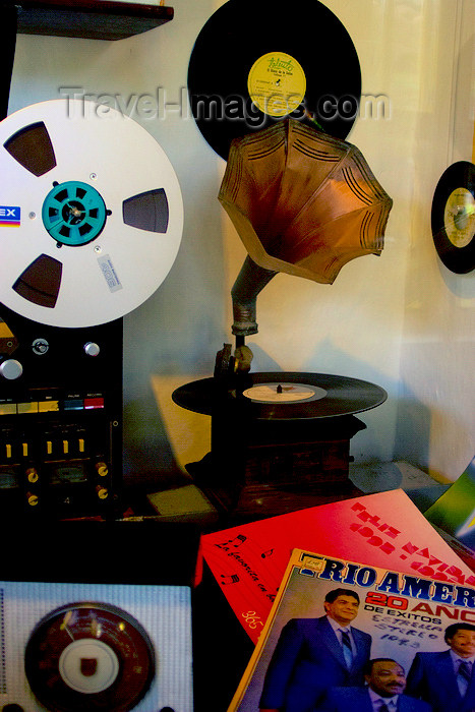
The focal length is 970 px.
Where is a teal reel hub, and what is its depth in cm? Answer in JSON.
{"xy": [73, 214], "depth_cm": 117.8}
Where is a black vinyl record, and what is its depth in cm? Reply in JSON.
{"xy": [276, 410], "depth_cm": 128.6}
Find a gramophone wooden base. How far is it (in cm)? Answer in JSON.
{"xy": [279, 467], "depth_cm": 129.0}
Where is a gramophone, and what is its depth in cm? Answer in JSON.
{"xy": [307, 240], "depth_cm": 144.3}
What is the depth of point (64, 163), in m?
1.173
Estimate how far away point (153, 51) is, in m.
1.502
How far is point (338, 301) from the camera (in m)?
1.686
